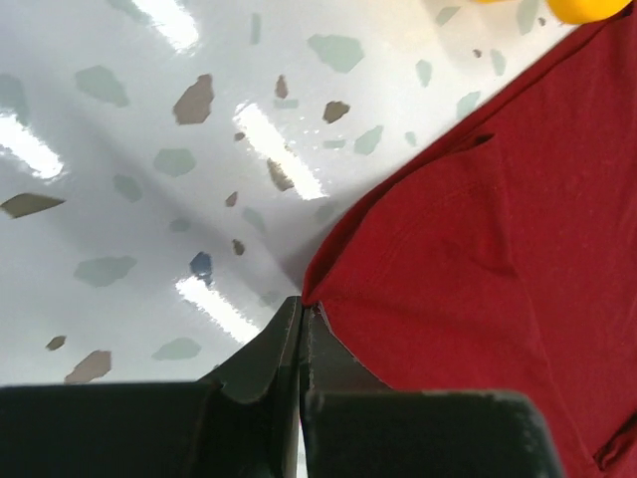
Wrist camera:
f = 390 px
Q: Is the point at (275,42) or is the point at (310,325) the farther one from the camera?
A: The point at (275,42)
Q: Please give distance of the point at (64,224) from the point at (598,358). Answer in centimetres.
A: Approximately 33.2cm
Q: Which is closer to where the photo was taken from, the point at (64,224) or the point at (475,333)?
A: The point at (64,224)
Q: Give me the range from the camera to the point at (13,333). Answer in centimetres.
A: Approximately 14.8cm
Q: How much further from the lens than the point at (161,136) is the point at (598,358) (centimetres)?
A: Approximately 12.8cm
Q: How distant is the point at (161,136) from the point at (310,325) (centimetres)?
A: Approximately 9.2cm
